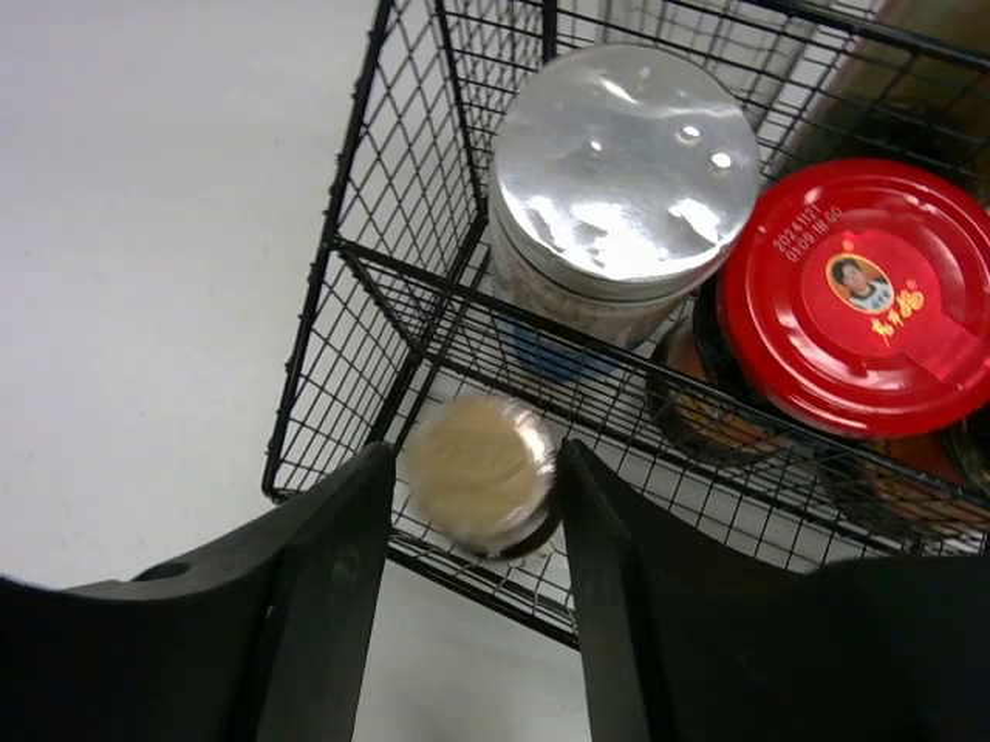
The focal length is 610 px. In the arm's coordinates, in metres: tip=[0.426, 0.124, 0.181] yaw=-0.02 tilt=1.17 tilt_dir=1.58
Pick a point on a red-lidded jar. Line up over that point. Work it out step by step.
Red-lidded jar: at (862, 296)
Where the gripper would land: (476, 454)
Error right in the picture ≈ 0.088 m
Error up in the picture ≈ 0.031 m
Picture right, in the arm's axes = (cos(yaw), sin(yaw)) = (cos(-0.02), sin(-0.02)) = (1.000, -0.020)
Picture up, in the arm's axes = (-sin(yaw), cos(yaw)) = (0.020, 1.000)
Move = error right × picture right + error up × picture up = 0.088 × (1.000, -0.020) + 0.031 × (0.020, 1.000) = (0.089, 0.029) m
New position = tip + move = (0.426, 0.124) + (0.089, 0.029) = (0.515, 0.153) m
Length of the move = √(0.089² + 0.029²) = 0.094 m
Already lined up (within 0.02 m)? 0.094 ≥ 0.02, so no
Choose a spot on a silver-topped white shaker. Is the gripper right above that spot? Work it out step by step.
Silver-topped white shaker: at (627, 163)
Where the gripper would land: (476, 454)
Error right in the picture ≈ 0.036 m
Error up in the picture ≈ 0.056 m
Picture right, in the arm's axes = (cos(yaw), sin(yaw)) = (cos(-0.02), sin(-0.02)) = (1.000, -0.020)
Picture up, in the arm's axes = (-sin(yaw), cos(yaw)) = (0.020, 1.000)
Move = error right × picture right + error up × picture up = 0.036 × (1.000, -0.020) + 0.056 × (0.020, 1.000) = (0.037, 0.055) m
New position = tip + move = (0.426, 0.124) + (0.037, 0.055) = (0.463, 0.179) m
Length of the move = √(0.037² + 0.055²) = 0.066 m
Lined up (within 0.02 m)? 0.066 ≥ 0.02, so no
